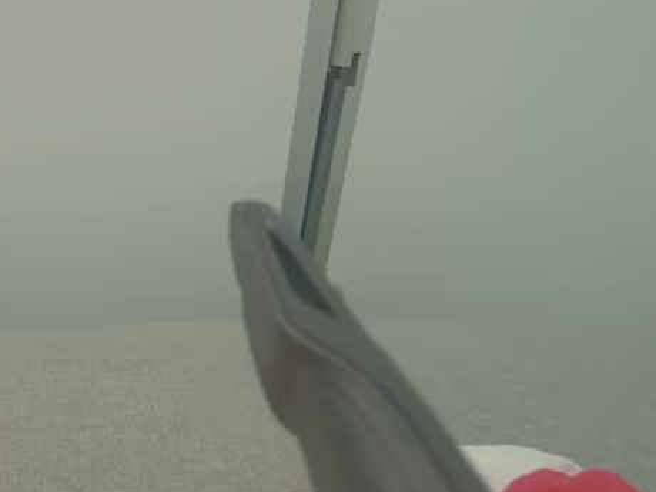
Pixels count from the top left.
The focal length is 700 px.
In this photo, of the spot at 405,260 and the spot at 139,243, the one closer to the camera is the spot at 139,243.
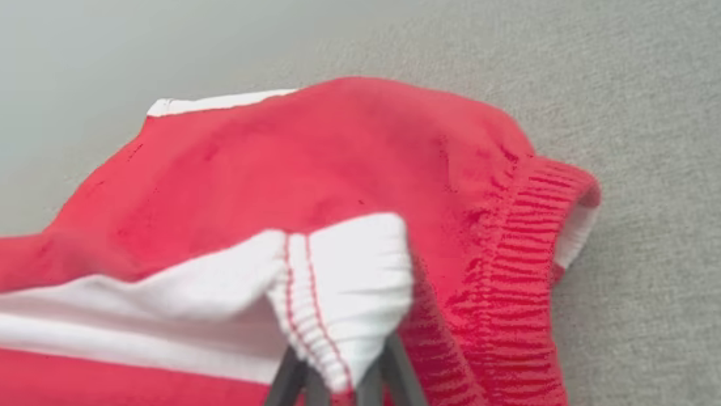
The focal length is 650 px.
In this photo, of the spot at 622,276 and the spot at 183,47, the one closer to the camera is the spot at 622,276.
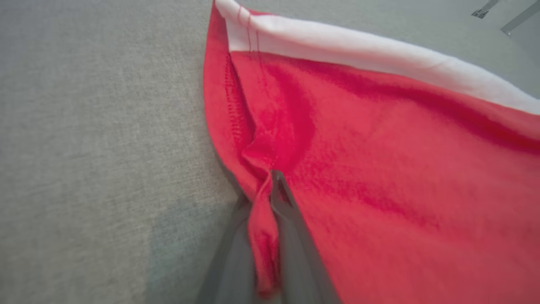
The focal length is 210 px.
In this photo, of the spot at 48,126 and the spot at 105,34, the one closer to the camera is the spot at 48,126.
